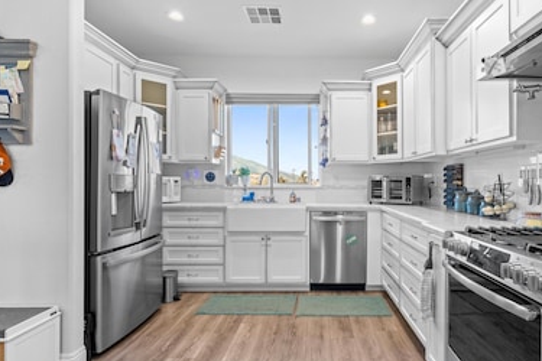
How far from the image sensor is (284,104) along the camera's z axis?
5.22 meters

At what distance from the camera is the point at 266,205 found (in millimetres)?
4415

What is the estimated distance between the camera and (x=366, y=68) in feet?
16.5

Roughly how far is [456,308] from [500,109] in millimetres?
1156

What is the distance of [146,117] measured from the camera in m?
3.46

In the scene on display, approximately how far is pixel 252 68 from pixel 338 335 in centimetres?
343

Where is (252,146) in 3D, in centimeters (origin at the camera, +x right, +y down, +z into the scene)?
(-21, -43, 526)

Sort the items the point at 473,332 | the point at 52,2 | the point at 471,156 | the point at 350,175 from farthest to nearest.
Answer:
the point at 350,175 > the point at 471,156 > the point at 52,2 > the point at 473,332

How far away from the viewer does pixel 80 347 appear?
2.74m

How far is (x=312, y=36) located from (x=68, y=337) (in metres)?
3.49

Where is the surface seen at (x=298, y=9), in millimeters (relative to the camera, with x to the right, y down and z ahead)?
(273, -1578, 3748)

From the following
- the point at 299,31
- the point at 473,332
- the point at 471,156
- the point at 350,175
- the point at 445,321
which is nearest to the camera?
the point at 473,332

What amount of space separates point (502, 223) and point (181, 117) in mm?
3578

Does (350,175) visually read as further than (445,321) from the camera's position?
Yes

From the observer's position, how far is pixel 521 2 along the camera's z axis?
1929 millimetres

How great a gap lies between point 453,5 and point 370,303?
288 cm

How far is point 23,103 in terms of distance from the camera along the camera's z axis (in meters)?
2.72

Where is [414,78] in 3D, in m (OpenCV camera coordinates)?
(1.38, -0.97, 3.75)

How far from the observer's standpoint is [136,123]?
3.30 m

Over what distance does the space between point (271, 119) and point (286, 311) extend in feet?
8.24

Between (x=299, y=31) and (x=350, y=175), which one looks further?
(x=350, y=175)

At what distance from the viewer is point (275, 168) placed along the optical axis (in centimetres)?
522

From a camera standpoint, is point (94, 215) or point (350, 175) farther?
point (350, 175)
